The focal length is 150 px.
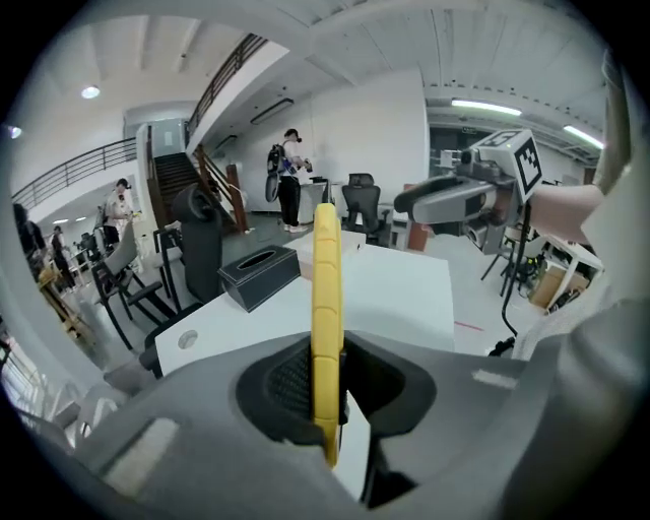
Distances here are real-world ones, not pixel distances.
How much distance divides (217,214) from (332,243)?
0.600 metres

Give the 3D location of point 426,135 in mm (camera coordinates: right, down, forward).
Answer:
(1367, -1655, 1587)

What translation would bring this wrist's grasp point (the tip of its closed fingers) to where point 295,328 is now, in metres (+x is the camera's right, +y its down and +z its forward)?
(-0.078, 0.107, 0.199)

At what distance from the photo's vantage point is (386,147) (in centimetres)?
191.8

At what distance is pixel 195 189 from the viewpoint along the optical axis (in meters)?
0.468

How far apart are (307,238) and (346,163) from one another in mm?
2294

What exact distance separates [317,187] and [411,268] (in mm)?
2482

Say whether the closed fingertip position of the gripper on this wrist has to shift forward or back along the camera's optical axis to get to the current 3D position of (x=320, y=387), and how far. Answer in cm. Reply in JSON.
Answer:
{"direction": "back", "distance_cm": 4.4}

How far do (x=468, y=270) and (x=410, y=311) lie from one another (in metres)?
2.012

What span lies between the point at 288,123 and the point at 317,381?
3790mm

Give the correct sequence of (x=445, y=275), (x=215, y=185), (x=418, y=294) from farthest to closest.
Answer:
1. (x=215, y=185)
2. (x=445, y=275)
3. (x=418, y=294)

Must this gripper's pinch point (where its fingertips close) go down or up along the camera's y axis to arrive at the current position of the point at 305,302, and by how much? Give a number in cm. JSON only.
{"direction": "down", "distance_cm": 7.0}

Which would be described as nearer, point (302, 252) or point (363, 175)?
point (302, 252)

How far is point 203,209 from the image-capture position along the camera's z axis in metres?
0.496

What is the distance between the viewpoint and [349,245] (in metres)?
0.558

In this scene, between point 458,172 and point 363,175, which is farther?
point 363,175

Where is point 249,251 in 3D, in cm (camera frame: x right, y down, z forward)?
(-107.1, -4.3, 196.5)

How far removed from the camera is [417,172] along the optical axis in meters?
1.840

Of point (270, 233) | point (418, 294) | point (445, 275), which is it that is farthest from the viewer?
point (270, 233)

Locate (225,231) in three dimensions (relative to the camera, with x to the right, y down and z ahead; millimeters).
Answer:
(-2024, -468, 2715)

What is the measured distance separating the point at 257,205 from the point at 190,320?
447.3 cm

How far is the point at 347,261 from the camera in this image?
544mm

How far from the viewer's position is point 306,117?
7.580 ft

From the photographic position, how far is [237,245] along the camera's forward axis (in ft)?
7.157

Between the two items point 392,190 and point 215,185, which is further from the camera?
point 215,185

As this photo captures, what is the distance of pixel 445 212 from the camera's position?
0.431ft

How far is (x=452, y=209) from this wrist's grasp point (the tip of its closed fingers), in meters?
0.155
